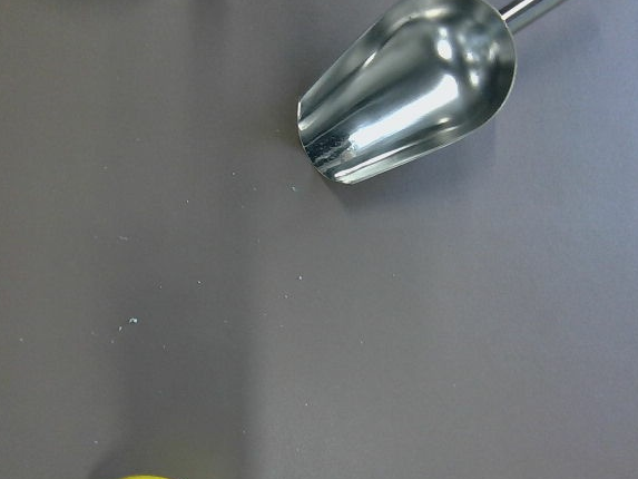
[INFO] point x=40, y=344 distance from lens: 36 cm
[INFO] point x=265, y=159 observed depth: 36 cm
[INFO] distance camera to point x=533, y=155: 36 cm
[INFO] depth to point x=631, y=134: 37 cm
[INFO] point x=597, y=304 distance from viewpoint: 36 cm
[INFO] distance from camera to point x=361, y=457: 35 cm
